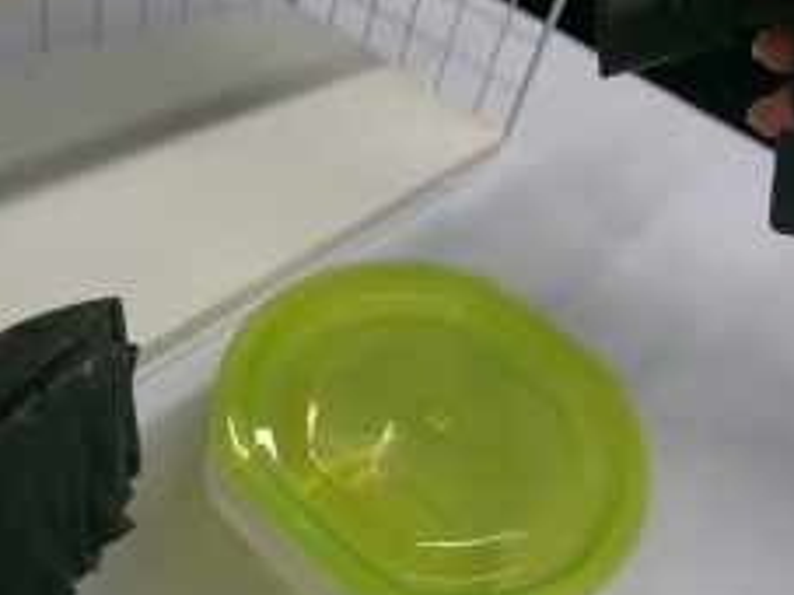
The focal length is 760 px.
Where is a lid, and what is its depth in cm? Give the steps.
Pixel: (428, 435)
Endpoints: (285, 291), (587, 593)
Apparent size = sqrt((587 - 285)^2 + (593 - 291)^2) = 427 px
Real size: about 10.0 cm
Distance from the camera = focal length * real size / apparent size = 760 * 10.0 / 427 = 17.8 cm
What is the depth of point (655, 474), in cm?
27.2
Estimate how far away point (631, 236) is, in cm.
38.4
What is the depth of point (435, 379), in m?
0.197
